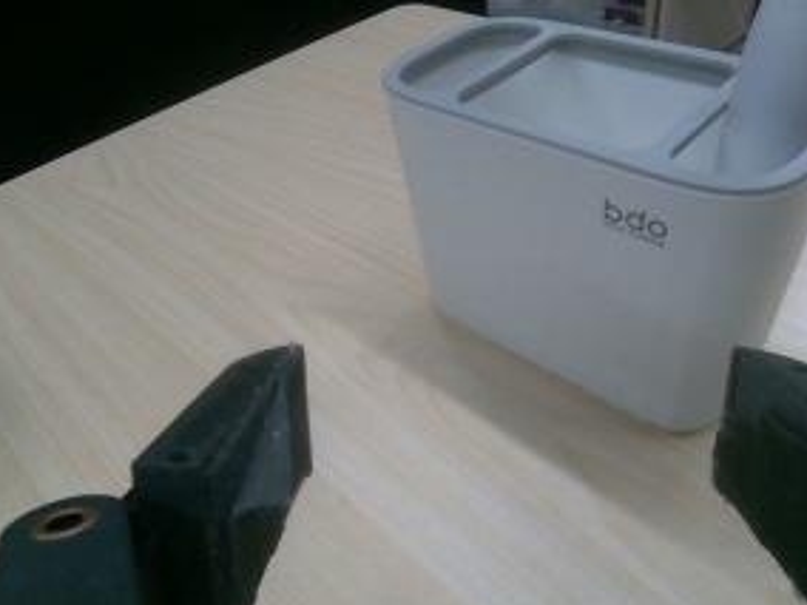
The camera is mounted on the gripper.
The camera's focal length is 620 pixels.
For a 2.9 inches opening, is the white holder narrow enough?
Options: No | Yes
No
